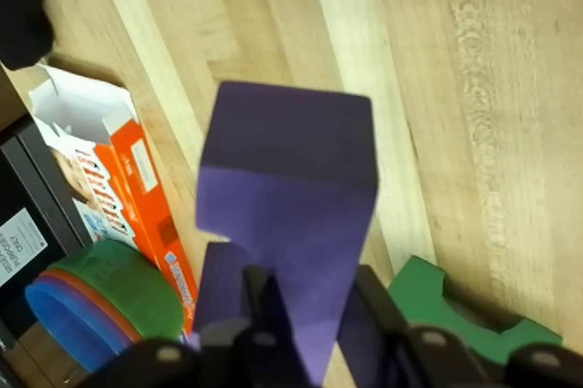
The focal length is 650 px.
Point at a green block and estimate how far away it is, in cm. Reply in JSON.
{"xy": [418, 285], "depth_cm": 31.2}
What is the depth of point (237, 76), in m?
0.321
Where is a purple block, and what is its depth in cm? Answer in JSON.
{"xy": [287, 170], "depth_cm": 14.6}
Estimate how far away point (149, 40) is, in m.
0.350
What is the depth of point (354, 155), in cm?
14.8
